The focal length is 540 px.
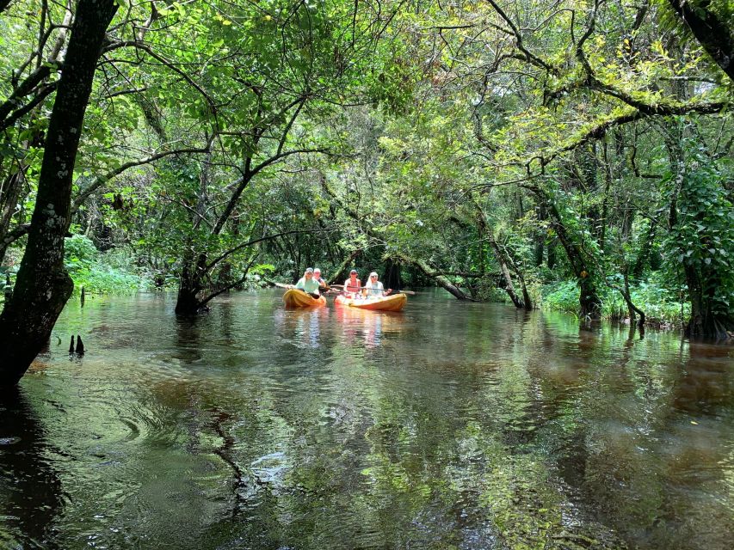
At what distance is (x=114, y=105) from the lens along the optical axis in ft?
26.8

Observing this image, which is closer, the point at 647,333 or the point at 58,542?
the point at 58,542

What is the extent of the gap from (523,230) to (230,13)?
11454 millimetres

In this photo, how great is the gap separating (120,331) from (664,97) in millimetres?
11549

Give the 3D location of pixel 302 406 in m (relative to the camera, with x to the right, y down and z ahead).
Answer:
(-0.69, 1.41, 5.75)

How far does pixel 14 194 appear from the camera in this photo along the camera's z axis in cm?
664

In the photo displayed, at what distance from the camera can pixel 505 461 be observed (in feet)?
13.9

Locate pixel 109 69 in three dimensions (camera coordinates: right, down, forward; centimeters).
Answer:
(-412, -330, 862)

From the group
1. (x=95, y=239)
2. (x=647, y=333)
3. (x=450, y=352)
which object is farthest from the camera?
(x=95, y=239)

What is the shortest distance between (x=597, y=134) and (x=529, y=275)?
1181 centimetres

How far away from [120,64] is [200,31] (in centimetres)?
208

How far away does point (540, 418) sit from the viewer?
17.9ft

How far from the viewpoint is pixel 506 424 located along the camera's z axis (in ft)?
17.3

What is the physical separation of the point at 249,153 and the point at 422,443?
4.15 metres

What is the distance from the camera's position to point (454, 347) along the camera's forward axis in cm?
1047

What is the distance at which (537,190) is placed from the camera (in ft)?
51.8

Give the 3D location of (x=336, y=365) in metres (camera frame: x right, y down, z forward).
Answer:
(-0.46, 1.39, 8.24)

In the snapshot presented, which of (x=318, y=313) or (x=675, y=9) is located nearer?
(x=675, y=9)

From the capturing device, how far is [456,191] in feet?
51.5

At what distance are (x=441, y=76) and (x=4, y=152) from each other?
5.82 metres

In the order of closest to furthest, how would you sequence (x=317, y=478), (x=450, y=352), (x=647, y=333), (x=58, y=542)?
1. (x=58, y=542)
2. (x=317, y=478)
3. (x=450, y=352)
4. (x=647, y=333)

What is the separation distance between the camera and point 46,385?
6074mm

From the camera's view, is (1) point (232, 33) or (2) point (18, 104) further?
(1) point (232, 33)
